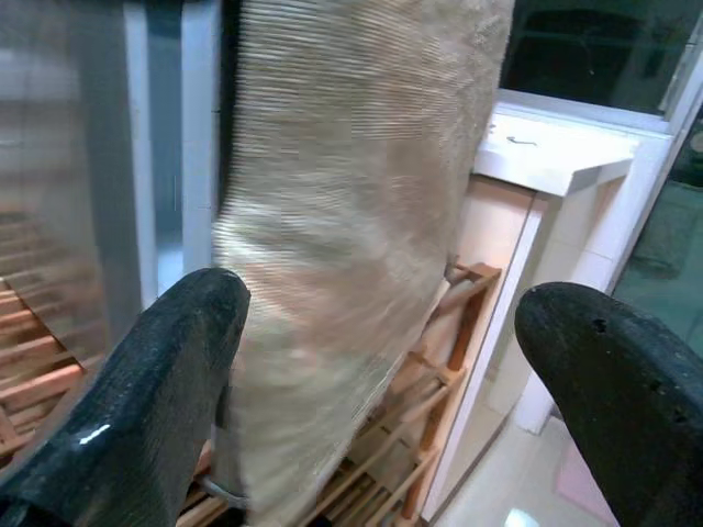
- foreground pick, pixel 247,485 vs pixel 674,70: Pixel 247,485
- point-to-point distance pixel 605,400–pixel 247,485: 9.6 inches
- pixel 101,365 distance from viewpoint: 2.5 inches
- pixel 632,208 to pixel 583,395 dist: 42.3 inches
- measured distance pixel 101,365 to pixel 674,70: 47.6 inches
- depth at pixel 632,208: 38.4 inches
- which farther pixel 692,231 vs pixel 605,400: Pixel 692,231
